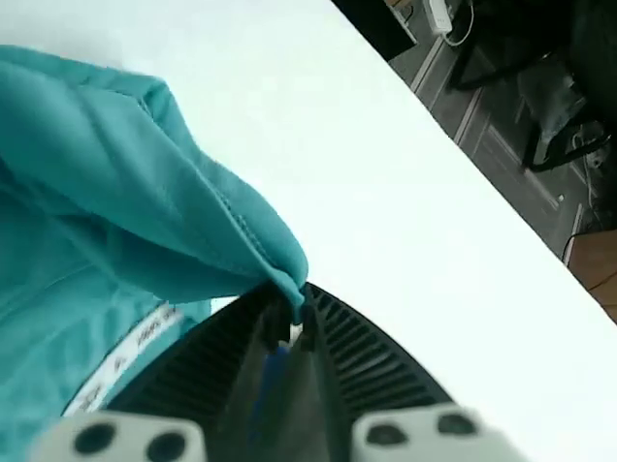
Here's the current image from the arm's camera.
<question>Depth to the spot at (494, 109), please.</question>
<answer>61.8 inches</answer>
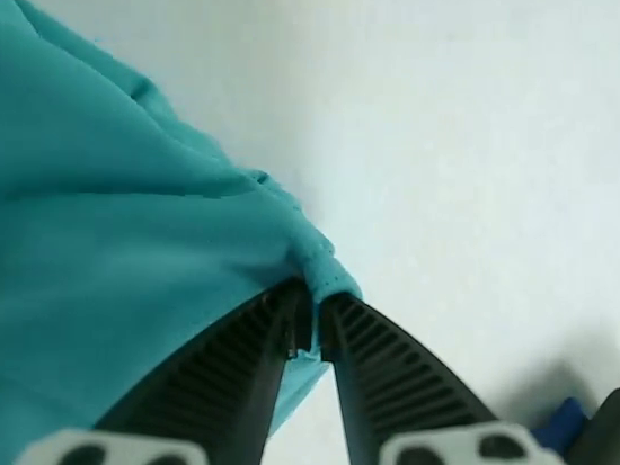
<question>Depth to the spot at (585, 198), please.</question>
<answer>7.8 inches</answer>
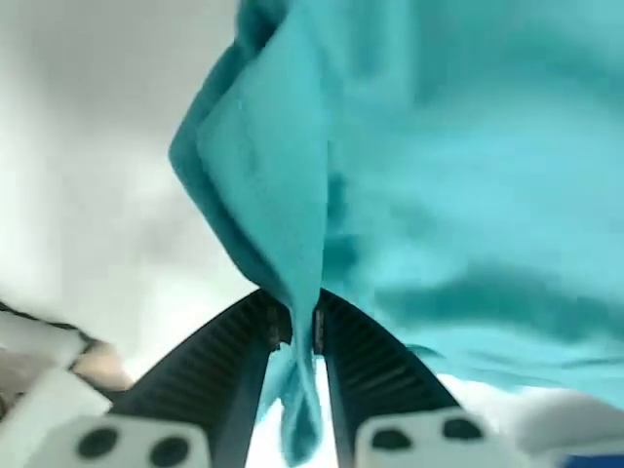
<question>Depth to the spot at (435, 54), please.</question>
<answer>4.7 inches</answer>
